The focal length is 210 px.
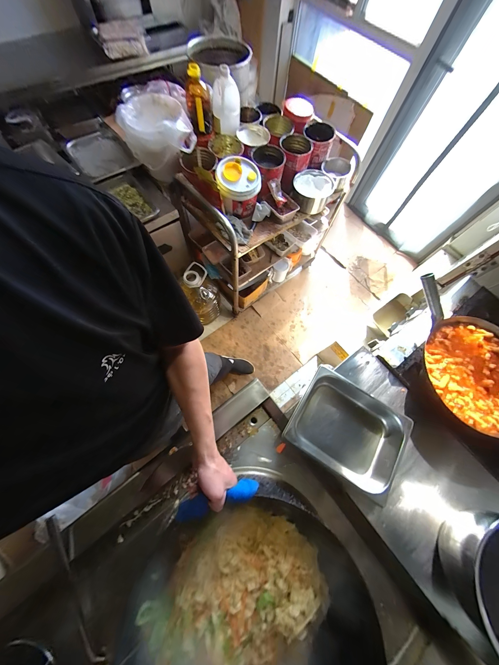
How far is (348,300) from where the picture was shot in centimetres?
182.5

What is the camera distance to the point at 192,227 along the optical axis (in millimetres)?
1484

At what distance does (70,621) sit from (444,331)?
1402 mm

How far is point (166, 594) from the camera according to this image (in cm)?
47.3

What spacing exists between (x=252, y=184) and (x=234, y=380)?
4.049ft

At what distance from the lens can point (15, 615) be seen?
60.7cm

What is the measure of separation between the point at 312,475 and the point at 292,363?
998 mm

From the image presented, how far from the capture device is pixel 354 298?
1.827m

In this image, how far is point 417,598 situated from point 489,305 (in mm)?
942

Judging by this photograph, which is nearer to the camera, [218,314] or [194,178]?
[194,178]

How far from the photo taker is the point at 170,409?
1.654 ft

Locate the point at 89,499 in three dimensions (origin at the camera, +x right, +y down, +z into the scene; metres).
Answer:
(-0.776, 0.811, 1.043)

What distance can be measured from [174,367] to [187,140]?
108.9cm

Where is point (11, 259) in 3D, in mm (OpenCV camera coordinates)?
(-163, -50, 147)

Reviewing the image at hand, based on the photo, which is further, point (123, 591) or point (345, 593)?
point (123, 591)

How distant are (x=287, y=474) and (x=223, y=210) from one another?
1120 millimetres

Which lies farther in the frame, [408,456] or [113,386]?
[408,456]

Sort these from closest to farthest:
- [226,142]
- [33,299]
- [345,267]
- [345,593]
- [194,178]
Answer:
[33,299]
[345,593]
[194,178]
[226,142]
[345,267]

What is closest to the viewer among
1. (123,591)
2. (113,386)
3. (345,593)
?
(113,386)

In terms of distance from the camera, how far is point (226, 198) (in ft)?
3.321

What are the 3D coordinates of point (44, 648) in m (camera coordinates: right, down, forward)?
(-0.533, 0.822, 0.560)

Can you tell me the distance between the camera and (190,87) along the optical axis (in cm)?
89.4

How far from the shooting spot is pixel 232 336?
5.957 feet
